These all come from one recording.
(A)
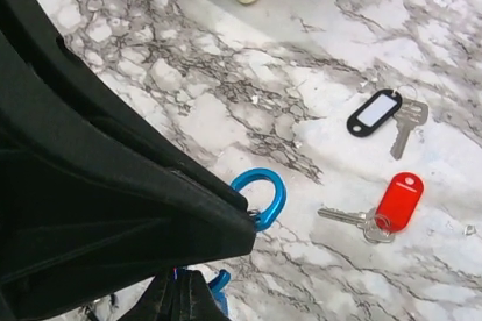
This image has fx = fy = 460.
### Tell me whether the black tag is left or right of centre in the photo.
right

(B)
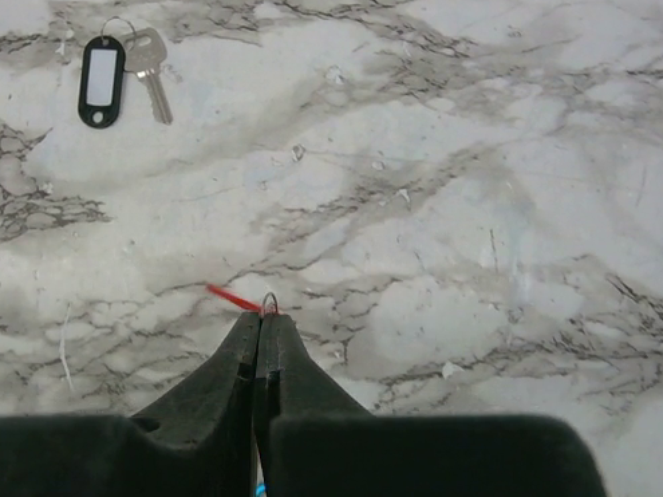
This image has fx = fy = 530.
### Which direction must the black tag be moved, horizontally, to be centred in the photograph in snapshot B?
right

